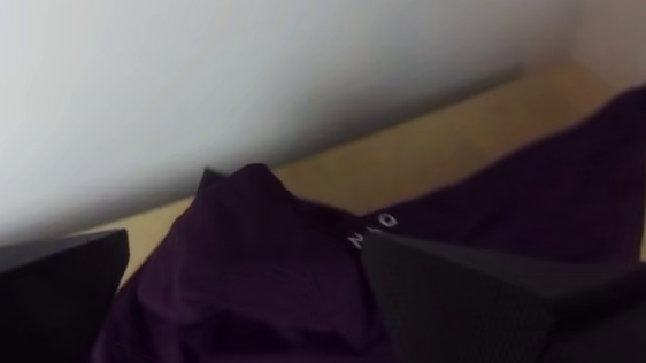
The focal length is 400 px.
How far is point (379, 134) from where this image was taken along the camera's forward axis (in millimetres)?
495

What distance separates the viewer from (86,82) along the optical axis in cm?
36.0

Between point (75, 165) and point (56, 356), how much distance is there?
0.429m

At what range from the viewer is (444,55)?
1.951 ft

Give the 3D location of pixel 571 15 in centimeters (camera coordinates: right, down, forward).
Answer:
(61.7, -36.1, 75.0)

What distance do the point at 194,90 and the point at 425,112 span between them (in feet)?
1.295

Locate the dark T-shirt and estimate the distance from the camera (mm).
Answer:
[243, 284], 257 mm

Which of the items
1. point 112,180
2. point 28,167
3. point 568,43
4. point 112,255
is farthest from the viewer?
point 568,43

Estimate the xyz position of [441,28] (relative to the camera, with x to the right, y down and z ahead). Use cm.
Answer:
(19.0, -22.5, 55.5)

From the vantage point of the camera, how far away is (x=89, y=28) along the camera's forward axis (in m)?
0.325

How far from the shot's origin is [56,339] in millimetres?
66

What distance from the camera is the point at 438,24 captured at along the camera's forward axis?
21.48 inches

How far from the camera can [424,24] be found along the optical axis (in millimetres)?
534

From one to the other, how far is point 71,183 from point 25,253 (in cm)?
44.6

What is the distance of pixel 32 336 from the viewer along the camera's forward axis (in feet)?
0.190

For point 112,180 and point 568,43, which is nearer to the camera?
point 112,180

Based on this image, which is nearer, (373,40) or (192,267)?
(192,267)
